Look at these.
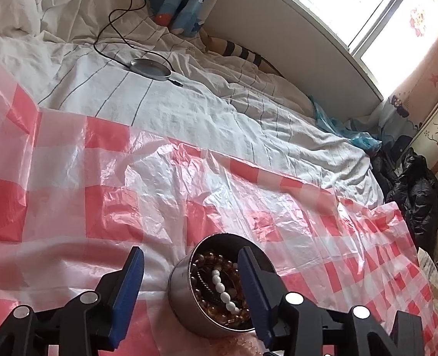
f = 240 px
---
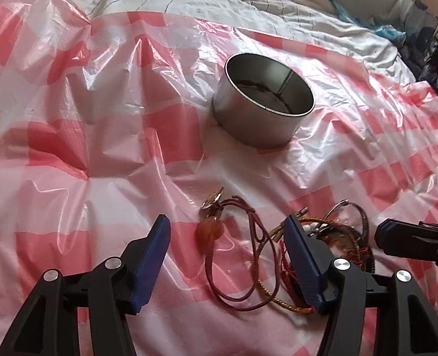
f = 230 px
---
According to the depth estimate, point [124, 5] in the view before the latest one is 530 millimetres from the camera.
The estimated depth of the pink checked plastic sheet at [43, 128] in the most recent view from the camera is 142 millimetres.
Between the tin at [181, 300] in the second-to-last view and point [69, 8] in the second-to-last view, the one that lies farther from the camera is point [69, 8] in the second-to-last view.
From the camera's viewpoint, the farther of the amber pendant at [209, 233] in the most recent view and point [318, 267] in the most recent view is the amber pendant at [209, 233] in the most recent view.
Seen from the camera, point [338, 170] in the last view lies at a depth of 226 millimetres.
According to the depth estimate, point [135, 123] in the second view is 180 millimetres from the camera.
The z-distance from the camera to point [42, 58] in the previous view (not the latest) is 263 millimetres.
